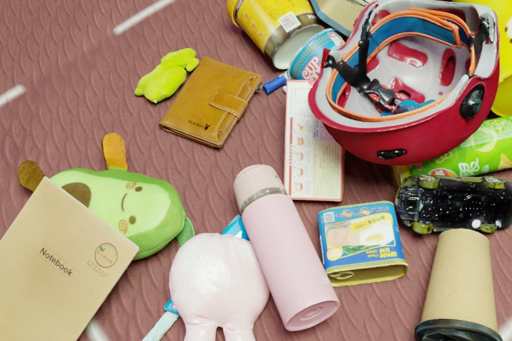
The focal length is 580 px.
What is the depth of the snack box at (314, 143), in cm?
75.6
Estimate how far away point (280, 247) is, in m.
0.65
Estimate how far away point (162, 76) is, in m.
0.85
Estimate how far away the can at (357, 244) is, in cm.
70.6
